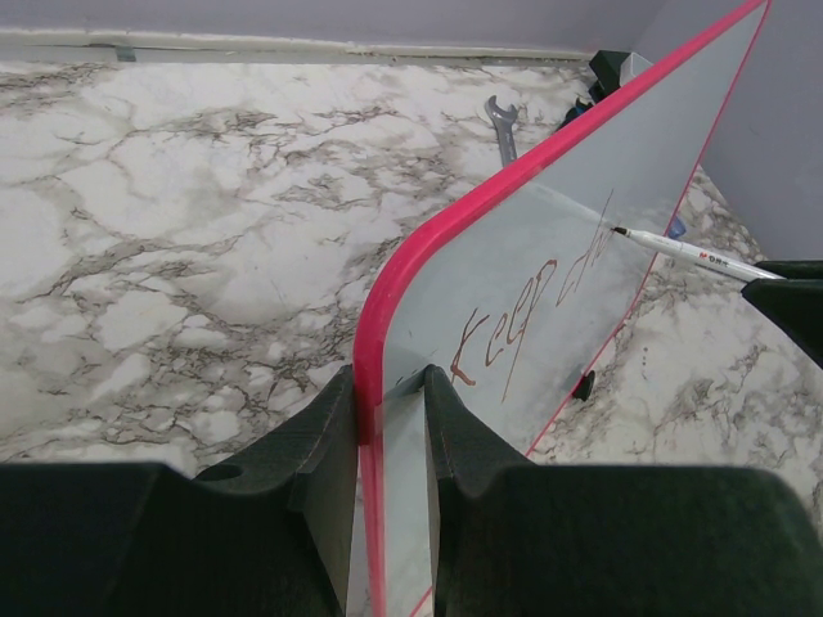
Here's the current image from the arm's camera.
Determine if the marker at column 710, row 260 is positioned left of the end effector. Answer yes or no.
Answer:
No.
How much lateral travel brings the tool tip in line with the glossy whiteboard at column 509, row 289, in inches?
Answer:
1.6 in to the right, more or less.
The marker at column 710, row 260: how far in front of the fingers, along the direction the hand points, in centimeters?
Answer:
Around 11.2 cm forward.
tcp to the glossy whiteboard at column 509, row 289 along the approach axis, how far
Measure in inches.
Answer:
Close to 1.6 in.
